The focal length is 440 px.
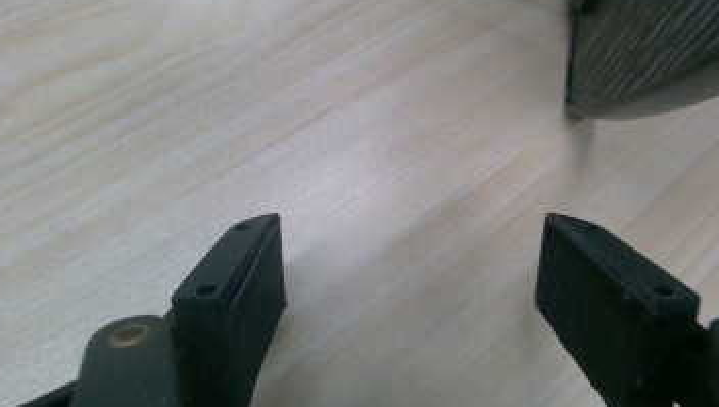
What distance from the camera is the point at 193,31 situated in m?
0.142

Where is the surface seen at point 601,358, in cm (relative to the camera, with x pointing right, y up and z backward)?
(4.2, -2.7, -7.5)

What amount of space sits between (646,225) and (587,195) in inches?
0.85

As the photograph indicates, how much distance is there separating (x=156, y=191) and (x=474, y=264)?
9.1 centimetres

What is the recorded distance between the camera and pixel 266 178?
128 millimetres

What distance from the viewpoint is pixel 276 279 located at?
9.1cm

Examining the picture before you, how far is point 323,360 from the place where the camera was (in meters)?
0.111

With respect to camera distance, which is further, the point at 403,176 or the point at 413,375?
the point at 403,176

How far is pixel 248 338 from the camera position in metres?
0.074

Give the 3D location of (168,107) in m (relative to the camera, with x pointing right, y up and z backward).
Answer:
(-0.056, 0.028, -0.131)

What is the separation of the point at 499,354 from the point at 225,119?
103mm

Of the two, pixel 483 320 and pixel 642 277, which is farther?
pixel 483 320

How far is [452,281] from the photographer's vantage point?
0.407 feet

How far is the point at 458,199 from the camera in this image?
0.134 metres

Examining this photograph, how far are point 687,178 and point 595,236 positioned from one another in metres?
0.096

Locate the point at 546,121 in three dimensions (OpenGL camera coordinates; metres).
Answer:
(0.064, 0.028, -0.150)

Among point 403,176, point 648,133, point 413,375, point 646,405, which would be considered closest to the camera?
point 646,405

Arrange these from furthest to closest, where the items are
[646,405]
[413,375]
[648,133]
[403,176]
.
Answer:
[648,133] > [403,176] > [413,375] > [646,405]

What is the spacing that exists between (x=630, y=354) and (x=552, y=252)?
2.8 centimetres

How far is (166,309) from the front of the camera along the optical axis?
11.0 centimetres

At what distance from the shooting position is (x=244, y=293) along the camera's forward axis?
0.072 meters

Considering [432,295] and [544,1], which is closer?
[432,295]
